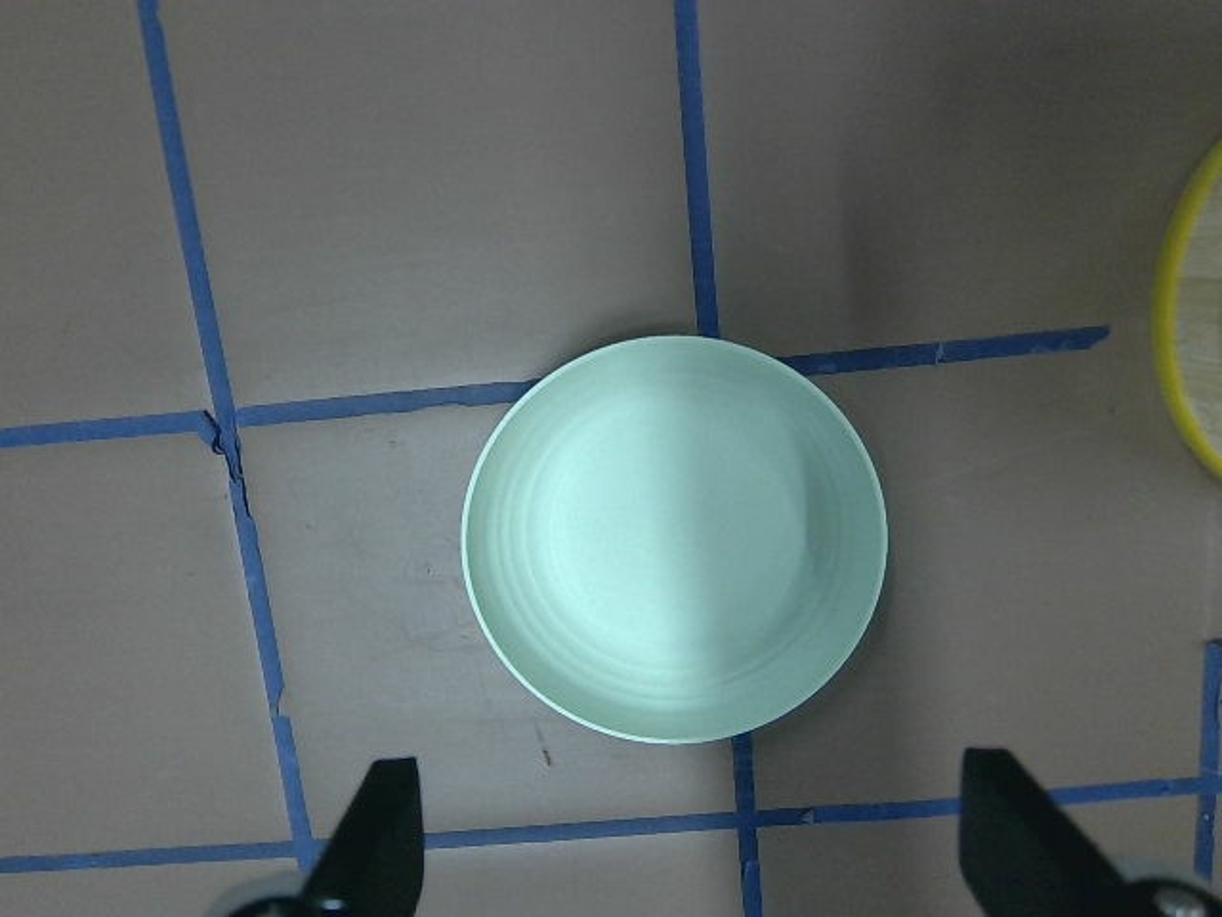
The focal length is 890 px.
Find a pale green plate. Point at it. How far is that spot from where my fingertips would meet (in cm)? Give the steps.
Where the fingertips would meet: pixel (684, 779), depth: about 16.0 cm
Pale green plate: pixel (676, 520), depth: about 43.8 cm
Forward = object depth - fingertip depth = 43.8 - 16.0 = 27.8 cm
Right of the fingertips: about 1.8 cm
Down from the fingertips: about -2.9 cm
Straight-line distance = sqrt(forward^2 + right^2 + down^2) = sqrt(27.8^2 + 1.8^2 + (-2.9)^2) = 28.0 cm
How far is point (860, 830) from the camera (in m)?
0.474
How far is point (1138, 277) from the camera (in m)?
0.412
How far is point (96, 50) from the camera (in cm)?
40.4
